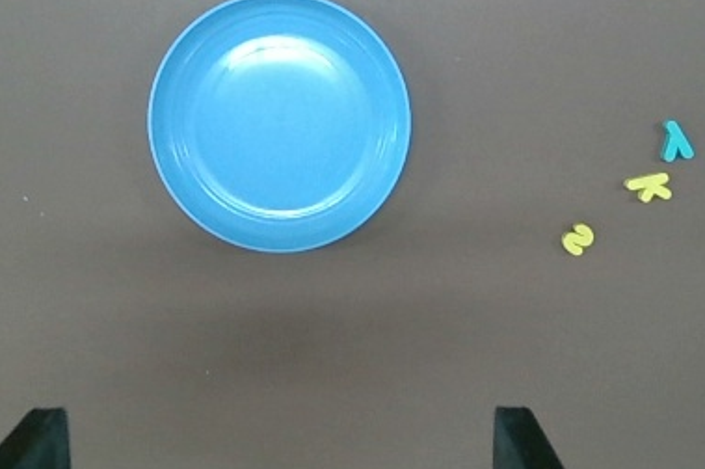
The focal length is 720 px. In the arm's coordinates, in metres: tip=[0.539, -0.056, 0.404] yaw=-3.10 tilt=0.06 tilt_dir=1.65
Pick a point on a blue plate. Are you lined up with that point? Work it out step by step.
Blue plate: at (279, 107)
Where the gripper would land: (315, 156)
Error right in the image ≈ -0.025 m
Error up in the image ≈ 0.039 m
Image right, in the arm's axes = (cos(yaw), sin(yaw)) = (cos(-3.10), sin(-3.10)) = (-0.999, -0.042)
Image up, in the arm's axes = (-sin(yaw), cos(yaw)) = (0.042, -0.999)
Move = error right * image right + error up * image up = -0.025 * (-0.999, -0.042) + 0.039 * (0.042, -0.999) = (0.027, -0.038) m
Goal = tip + move = (0.539, -0.056) + (0.027, -0.038) = (0.566, -0.094) m
Length of the move = sqrt(0.027^2 + (-0.038)^2) = 0.047 m
Lined up (within 0.02 m)? 0.047 >= 0.02, so no
